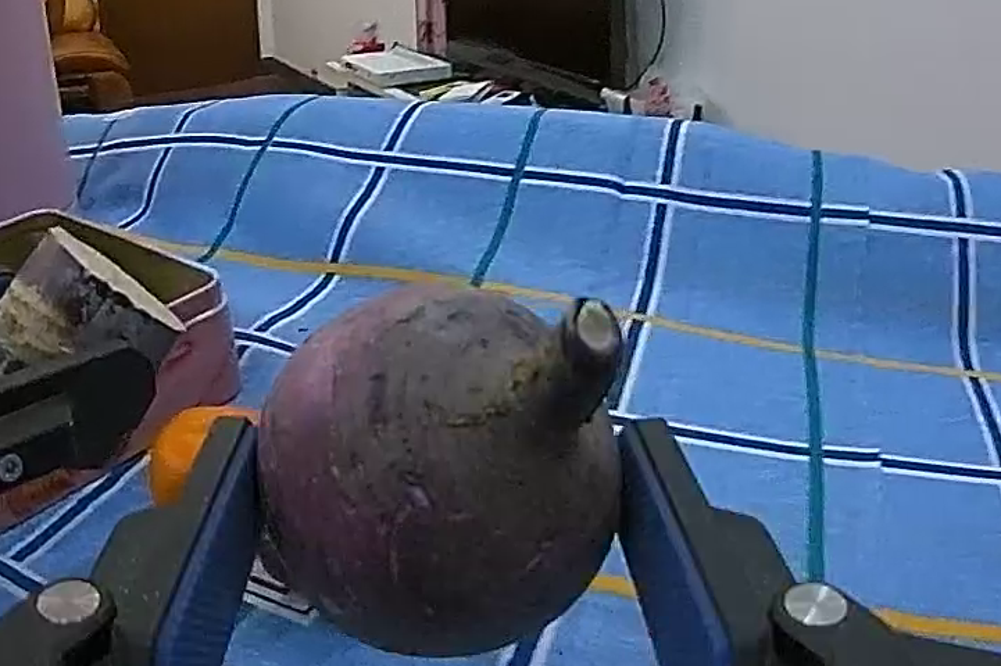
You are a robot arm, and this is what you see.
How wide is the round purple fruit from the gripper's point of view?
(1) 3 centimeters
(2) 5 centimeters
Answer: 2
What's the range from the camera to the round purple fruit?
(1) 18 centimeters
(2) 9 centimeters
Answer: 2
